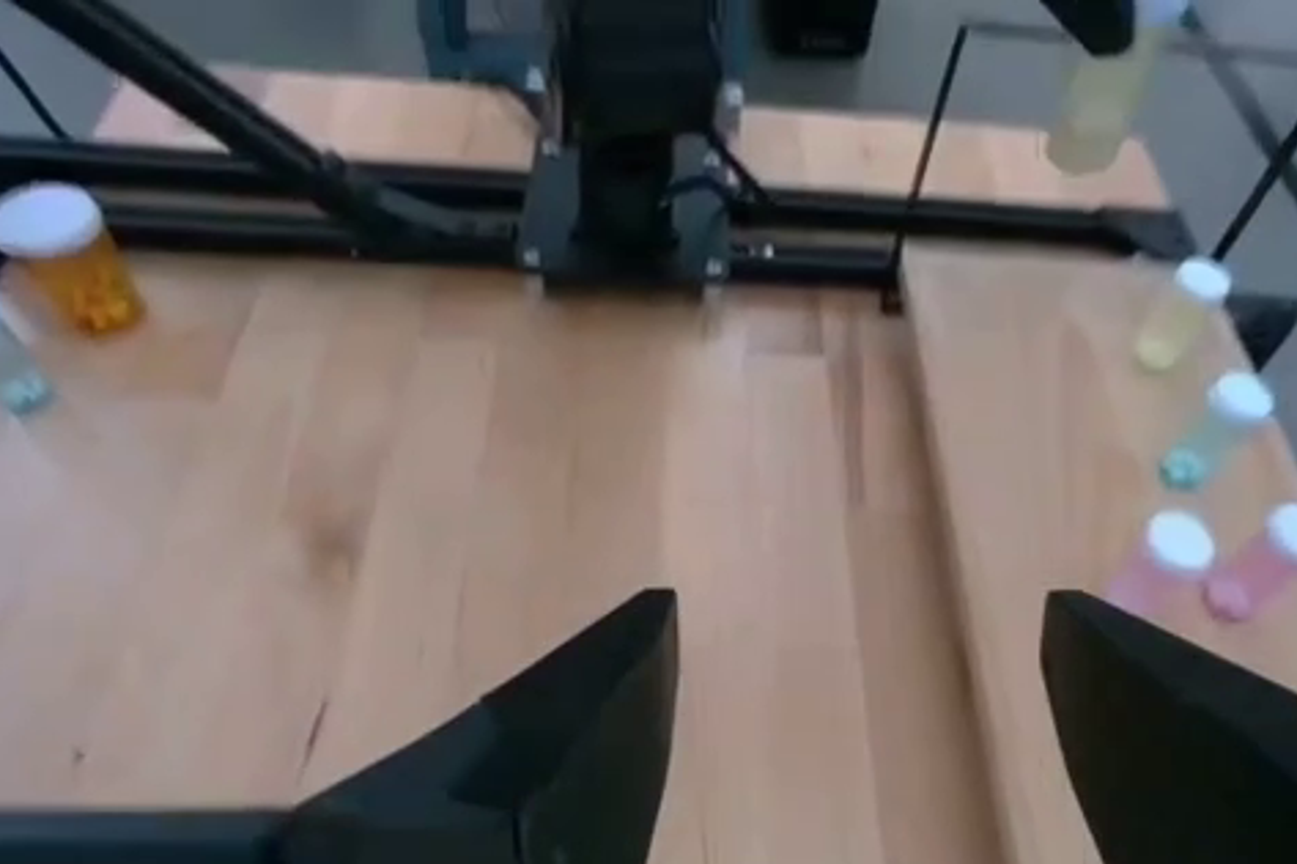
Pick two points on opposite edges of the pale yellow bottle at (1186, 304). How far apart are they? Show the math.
Physical size ≈ 6.4 cm
Endpoints: (1145, 365), (1217, 261)
Size in the image = √((1217 − 1145)² + (365 − 261)²) = 126 px
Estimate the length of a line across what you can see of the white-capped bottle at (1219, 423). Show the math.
Physical size ≈ 6.7 cm
Endpoints: (1163, 480), (1262, 381)
Size in the image = √((1262 − 1163)² + (480 − 381)²) = 140 px
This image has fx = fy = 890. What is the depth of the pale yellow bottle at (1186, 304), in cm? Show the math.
Distance = focal length × physical size / size in the image = 890 × 6.4 / 126 = 45.2 cm
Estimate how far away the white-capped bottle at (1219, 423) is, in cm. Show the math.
Distance = focal length × physical size / size in the image = 890 × 6.7 / 140 = 42.6 cm
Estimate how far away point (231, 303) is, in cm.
50.2
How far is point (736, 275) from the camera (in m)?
0.556
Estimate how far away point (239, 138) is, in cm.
46.4
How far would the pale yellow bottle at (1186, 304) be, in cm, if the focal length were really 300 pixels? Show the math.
Distance = focal length × physical size / size in the image = 300 × 6.4 / 126 = 15.2 cm
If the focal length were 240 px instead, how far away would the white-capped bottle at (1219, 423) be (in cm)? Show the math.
Distance = focal length × physical size / size in the image = 240 × 6.7 / 140 = 11.5 cm
